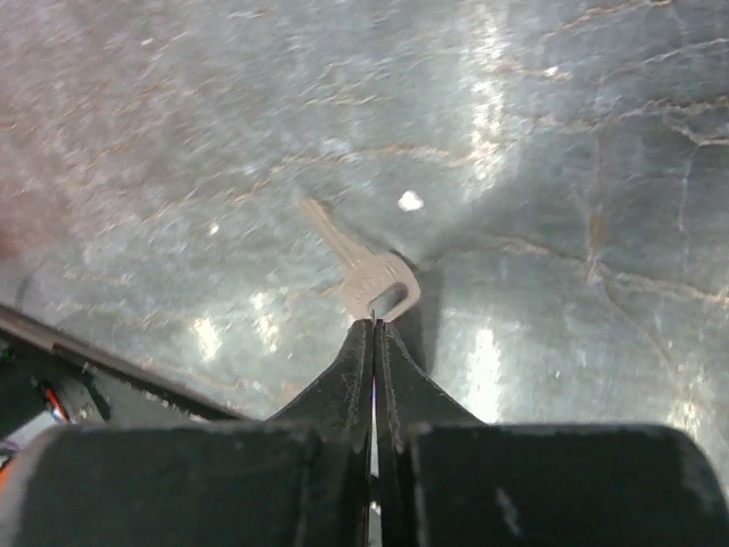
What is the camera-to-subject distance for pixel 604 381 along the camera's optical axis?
146 mm

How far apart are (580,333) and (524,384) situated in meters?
0.031

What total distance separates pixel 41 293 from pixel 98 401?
99 millimetres

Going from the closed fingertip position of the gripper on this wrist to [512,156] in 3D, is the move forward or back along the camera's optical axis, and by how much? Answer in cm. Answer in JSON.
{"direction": "back", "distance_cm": 2.2}

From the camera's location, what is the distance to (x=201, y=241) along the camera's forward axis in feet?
0.727

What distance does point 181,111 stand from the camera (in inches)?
7.29

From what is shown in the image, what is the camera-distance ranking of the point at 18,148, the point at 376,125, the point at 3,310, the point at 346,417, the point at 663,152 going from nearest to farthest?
the point at 346,417, the point at 663,152, the point at 376,125, the point at 18,148, the point at 3,310

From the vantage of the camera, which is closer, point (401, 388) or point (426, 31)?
point (401, 388)

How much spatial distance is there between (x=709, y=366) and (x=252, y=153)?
156 millimetres

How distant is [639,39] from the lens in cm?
10.0

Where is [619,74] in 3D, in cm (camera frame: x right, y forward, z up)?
(5.6, 10.5, 4.4)

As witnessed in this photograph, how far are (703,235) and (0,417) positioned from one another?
19.67 inches

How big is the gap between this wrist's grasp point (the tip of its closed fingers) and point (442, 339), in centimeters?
3.4

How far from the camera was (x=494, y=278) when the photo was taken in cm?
14.9

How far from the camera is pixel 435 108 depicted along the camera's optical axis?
0.432ft

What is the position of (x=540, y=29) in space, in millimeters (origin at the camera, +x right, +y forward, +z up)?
(40, 109, 55)

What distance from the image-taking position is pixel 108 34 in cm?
18.6

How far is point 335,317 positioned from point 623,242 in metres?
0.111

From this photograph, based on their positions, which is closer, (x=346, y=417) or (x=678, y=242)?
(x=346, y=417)

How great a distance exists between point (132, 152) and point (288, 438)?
213mm

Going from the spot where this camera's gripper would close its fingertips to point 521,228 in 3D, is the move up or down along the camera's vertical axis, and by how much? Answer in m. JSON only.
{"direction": "up", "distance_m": 0.031}

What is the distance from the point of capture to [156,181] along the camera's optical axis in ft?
0.710

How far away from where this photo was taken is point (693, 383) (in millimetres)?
131

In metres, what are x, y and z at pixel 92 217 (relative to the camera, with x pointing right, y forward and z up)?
(-0.144, 0.264, 0.030)

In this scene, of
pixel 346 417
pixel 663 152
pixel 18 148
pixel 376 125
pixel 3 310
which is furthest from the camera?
pixel 3 310

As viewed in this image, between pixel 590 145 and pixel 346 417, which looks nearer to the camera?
pixel 346 417

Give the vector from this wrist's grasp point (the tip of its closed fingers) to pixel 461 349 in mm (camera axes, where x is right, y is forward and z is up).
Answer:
(31, 21, -9)
